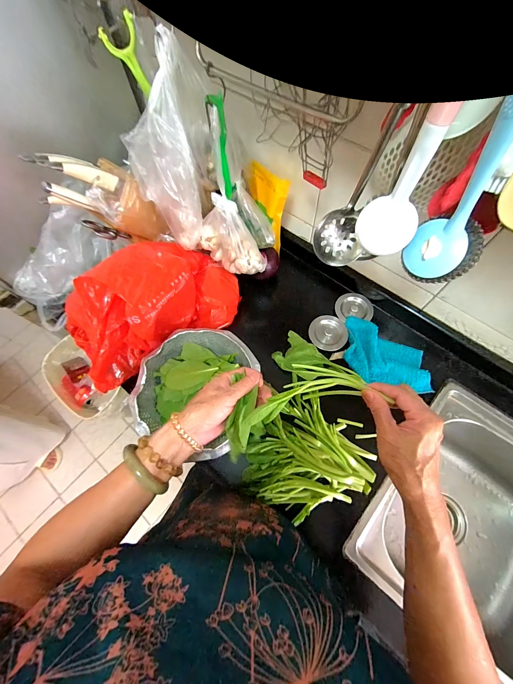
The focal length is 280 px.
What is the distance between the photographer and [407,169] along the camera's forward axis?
0.882ft

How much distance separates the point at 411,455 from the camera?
292 millimetres

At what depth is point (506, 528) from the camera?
2.229 feet

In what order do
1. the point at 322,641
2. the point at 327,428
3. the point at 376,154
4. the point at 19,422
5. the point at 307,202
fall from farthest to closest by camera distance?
1. the point at 19,422
2. the point at 307,202
3. the point at 327,428
4. the point at 376,154
5. the point at 322,641

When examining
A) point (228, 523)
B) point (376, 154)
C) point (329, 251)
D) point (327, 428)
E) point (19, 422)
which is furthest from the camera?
point (19, 422)

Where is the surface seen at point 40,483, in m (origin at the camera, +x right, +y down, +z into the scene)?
(-1.073, 0.703, 1.368)

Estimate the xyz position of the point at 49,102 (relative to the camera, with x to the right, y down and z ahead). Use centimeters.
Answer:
(-44.0, -50.9, 58.4)

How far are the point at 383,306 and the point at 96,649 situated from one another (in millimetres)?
737

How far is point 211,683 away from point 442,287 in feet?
2.08

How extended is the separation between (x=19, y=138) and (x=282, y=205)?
574mm

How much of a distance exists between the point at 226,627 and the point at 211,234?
1.865 ft

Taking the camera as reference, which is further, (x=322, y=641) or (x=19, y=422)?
(x=19, y=422)

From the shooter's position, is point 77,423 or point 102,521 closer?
point 102,521

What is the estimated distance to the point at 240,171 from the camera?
508 millimetres

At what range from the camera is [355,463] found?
0.49 meters

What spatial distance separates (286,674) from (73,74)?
954 mm

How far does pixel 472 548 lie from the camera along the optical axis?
0.67 metres

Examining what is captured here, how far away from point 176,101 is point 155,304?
1.010 ft

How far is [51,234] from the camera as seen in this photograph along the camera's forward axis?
595 mm

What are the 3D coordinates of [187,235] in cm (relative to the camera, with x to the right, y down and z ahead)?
(-13.7, -21.1, 54.7)

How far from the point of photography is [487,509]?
2.310ft

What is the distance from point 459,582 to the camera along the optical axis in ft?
0.92

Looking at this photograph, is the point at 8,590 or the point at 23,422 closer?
the point at 8,590
